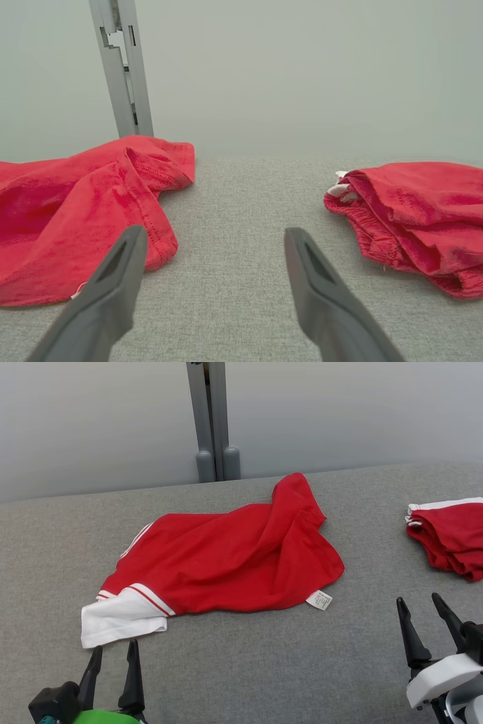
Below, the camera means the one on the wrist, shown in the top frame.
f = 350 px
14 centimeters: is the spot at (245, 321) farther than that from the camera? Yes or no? Yes
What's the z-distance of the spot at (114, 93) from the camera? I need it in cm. 70.6 centimeters
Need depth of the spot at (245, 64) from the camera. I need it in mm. 695 millimeters
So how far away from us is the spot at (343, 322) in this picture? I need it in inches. 3.0 inches
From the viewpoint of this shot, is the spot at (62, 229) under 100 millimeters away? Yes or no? No
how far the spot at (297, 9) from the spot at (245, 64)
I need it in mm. 126 millimeters
